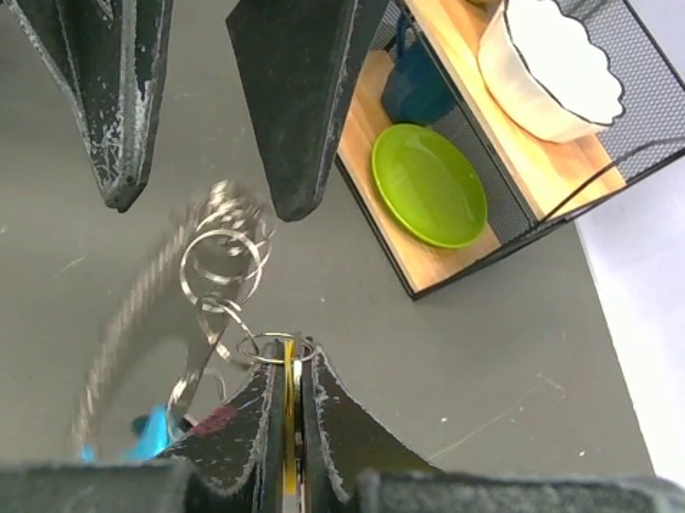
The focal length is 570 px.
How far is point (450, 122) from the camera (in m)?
0.68
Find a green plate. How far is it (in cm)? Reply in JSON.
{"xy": [428, 183], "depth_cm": 60.2}
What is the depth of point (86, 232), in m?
0.43
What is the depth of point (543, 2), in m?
0.49
